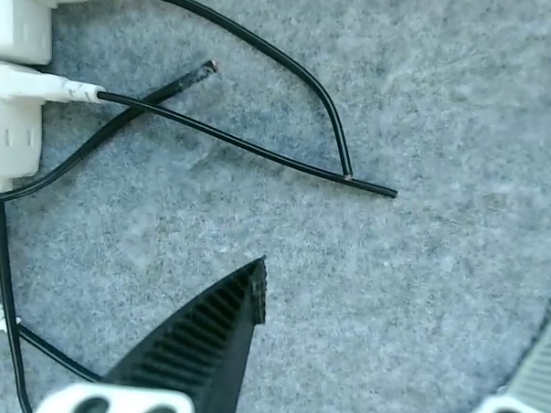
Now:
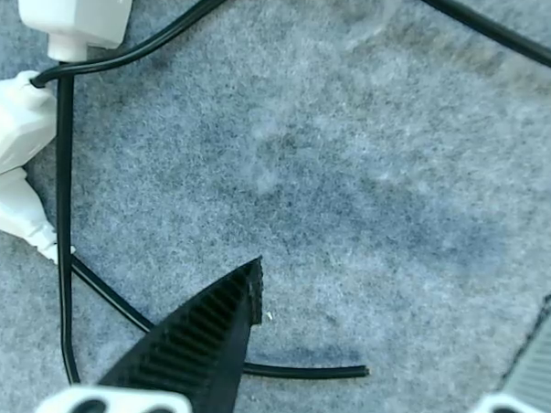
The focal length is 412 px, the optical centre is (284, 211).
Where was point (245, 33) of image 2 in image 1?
[122, 158]
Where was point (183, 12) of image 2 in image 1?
[78, 147]
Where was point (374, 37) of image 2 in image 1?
[205, 158]
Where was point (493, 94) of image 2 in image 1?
[283, 189]
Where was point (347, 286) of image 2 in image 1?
hidden
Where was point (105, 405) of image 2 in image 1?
on the gripper
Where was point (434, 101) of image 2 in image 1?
[249, 196]
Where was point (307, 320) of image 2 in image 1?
hidden
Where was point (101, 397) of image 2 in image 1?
on the gripper
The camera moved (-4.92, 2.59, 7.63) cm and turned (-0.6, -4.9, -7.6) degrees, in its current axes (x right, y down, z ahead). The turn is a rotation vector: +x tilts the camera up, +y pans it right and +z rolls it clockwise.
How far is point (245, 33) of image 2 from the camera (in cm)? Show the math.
Match in image 1: (122, 158)
Lens distortion: small
Without the rotation = (122, 158) rotated by (0.6, 4.9, 7.6) degrees = (170, 137)
Disparity in y = 137 − 33 = 104 px
Pixels from centre = 137 − 211 = -74 px
Depth = (focal length × move down − pixels from centre × move ahead) / disparity = (412 × 2.59 − (-74) × 7.63) / 104 = (1067.08 − (-564.62)) / 104 = 1631.7 / 104 = 15.7 cm
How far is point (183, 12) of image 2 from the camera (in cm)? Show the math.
Match in image 1: (78, 147)
Lens distortion: small
Without the rotation = (78, 147) rotated by (0.6, 4.9, 7.6) degrees = (130, 122)
Disparity in y = 122 − 12 = 110 px
Pixels from centre = 122 − 211 = -89 px
Depth = (focal length × move down − pixels from centre × move ahead) / disparity = (412 × 2.59 − (-89) × 7.63) / 110 = (1067.08 − (-679.07)) / 110 = 1746.15 / 110 = 15.9 cm
